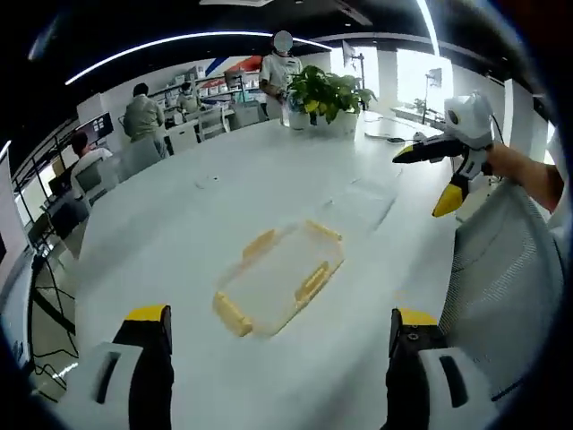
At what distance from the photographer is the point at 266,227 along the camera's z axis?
334mm

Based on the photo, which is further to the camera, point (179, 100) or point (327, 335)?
point (179, 100)

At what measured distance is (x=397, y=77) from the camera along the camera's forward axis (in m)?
2.91

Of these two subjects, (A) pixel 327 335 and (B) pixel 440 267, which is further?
(B) pixel 440 267

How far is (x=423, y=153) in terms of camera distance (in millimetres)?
234

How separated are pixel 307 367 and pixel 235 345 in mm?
85

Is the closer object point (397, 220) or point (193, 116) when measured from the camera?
point (397, 220)

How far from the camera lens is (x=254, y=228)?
0.34 meters

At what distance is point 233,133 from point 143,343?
1206 millimetres

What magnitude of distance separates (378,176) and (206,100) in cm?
504.1

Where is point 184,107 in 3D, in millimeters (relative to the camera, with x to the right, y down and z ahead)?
(-2354, -2698, 3450)

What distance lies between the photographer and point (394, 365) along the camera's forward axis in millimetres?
57

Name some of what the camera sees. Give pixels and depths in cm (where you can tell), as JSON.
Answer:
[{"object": "potted green plant", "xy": [327, 94], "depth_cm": 63.8}, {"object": "white table", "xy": [170, 242], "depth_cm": 32.6}, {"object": "clear plastic food container", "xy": [279, 278]}]

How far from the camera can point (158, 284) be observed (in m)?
0.25

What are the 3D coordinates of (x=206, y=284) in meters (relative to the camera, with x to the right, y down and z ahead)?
(-0.113, 0.091, 0.249)

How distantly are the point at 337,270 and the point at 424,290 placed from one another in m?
0.14

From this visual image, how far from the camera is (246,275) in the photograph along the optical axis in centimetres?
25.8

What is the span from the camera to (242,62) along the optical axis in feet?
12.12
